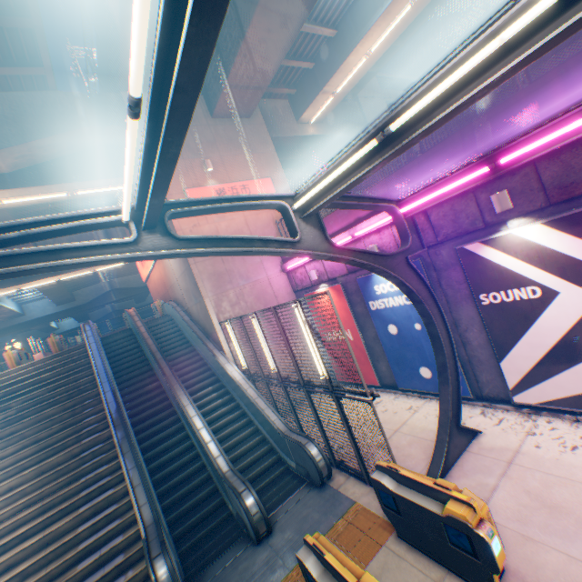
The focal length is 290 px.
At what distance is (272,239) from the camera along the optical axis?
524cm

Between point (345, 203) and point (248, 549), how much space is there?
806 cm

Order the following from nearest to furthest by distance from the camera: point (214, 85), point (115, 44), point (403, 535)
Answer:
point (403, 535) → point (115, 44) → point (214, 85)

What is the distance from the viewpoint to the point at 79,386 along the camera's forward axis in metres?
11.3

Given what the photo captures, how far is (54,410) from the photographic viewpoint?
1028cm

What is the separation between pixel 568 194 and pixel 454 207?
2117mm

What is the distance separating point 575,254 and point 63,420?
15.1m

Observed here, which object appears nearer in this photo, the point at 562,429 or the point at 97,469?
the point at 562,429

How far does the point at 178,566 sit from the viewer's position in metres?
6.39

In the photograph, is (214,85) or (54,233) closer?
(54,233)

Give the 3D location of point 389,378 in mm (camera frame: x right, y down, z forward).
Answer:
(3759, 3343, 11086)

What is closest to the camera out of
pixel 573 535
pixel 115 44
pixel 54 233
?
pixel 54 233

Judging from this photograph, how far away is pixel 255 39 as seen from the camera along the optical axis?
10.4m

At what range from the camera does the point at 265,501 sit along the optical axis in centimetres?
793

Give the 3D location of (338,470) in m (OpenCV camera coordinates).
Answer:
(1.32, 4.95, 8.02)

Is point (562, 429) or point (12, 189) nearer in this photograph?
point (562, 429)

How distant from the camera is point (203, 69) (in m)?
1.88

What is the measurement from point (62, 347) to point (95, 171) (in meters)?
9.40

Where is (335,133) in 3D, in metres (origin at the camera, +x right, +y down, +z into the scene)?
(2.80, -10.03, 18.50)

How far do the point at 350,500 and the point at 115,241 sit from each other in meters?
7.37

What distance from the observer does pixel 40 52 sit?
975 centimetres

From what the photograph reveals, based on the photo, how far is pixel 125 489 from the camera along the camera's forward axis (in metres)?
8.12

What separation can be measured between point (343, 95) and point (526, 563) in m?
18.9
